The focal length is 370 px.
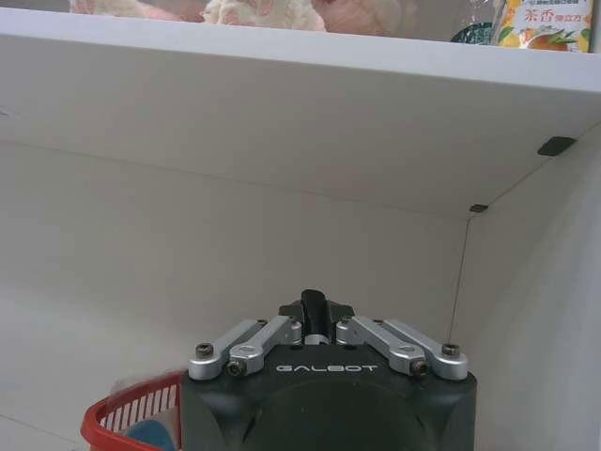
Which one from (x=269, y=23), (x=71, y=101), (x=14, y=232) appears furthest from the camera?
(x=14, y=232)

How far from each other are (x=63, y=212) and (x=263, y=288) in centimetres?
28.5

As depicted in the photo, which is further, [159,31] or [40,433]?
[40,433]

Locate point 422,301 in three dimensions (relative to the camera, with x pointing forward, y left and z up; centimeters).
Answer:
(37.5, -12.8, -7.4)

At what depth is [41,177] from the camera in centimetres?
48.3

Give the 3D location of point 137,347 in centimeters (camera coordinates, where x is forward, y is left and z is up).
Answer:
(42.7, 18.5, -13.9)

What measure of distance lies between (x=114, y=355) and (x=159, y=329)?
0.07 meters

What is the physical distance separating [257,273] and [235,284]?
2.9cm

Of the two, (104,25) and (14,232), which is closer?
(104,25)

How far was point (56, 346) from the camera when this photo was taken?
449 mm

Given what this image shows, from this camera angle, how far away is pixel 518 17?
192mm

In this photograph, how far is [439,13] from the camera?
0.39 metres

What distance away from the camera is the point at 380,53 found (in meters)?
0.16

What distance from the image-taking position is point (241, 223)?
1.392ft

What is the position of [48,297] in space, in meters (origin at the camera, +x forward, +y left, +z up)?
(0.460, 0.312, -0.087)

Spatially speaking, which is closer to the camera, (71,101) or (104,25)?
(104,25)

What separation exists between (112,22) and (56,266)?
14.61 inches

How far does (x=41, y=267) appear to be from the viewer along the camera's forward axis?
0.47 metres

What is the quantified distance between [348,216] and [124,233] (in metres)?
0.27

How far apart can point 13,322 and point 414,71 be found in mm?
545

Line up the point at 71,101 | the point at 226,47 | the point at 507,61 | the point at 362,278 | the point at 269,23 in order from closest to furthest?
the point at 507,61 → the point at 226,47 → the point at 269,23 → the point at 71,101 → the point at 362,278

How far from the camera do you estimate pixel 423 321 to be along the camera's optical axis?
37.0cm

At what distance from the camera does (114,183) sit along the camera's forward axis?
1.514 feet
